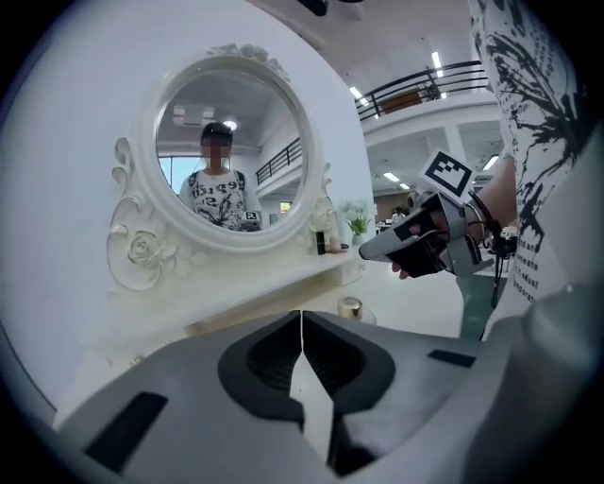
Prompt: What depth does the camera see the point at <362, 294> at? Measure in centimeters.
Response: about 36.1 centimeters

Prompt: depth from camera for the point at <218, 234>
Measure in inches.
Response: about 11.0 inches

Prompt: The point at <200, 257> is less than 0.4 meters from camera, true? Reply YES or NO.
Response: YES

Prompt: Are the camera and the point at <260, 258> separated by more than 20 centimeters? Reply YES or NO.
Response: YES

